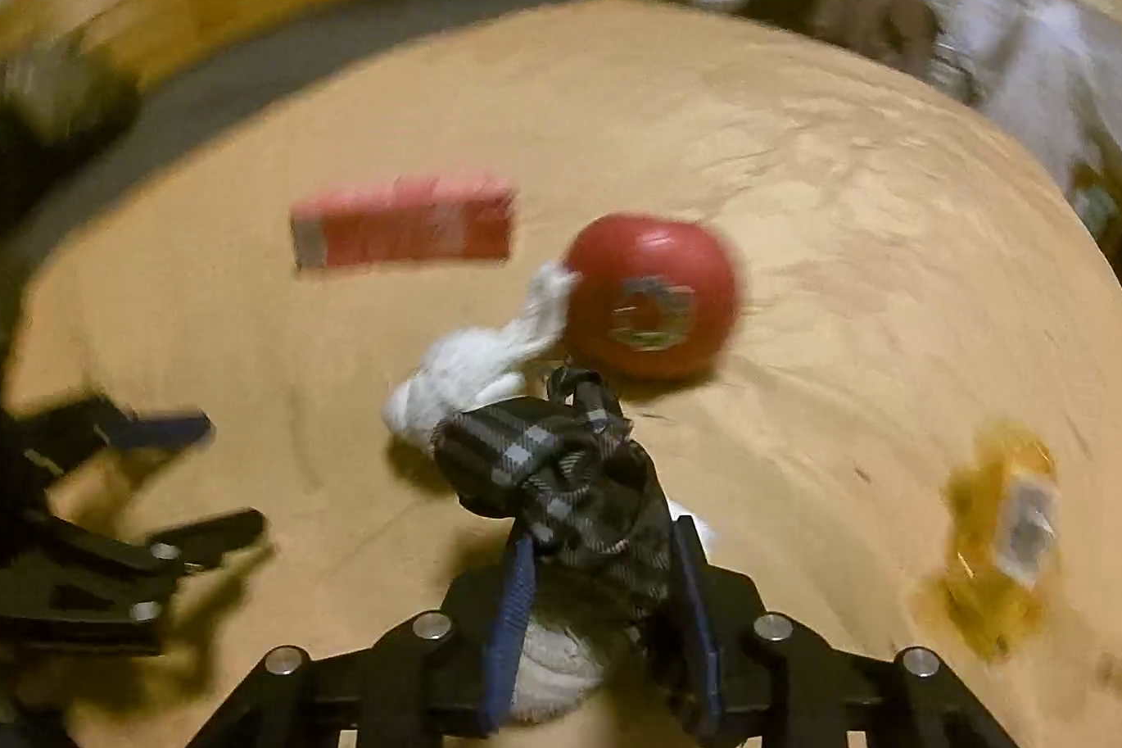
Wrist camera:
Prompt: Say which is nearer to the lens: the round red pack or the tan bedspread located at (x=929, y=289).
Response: the round red pack

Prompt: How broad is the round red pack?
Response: about 2.6 inches

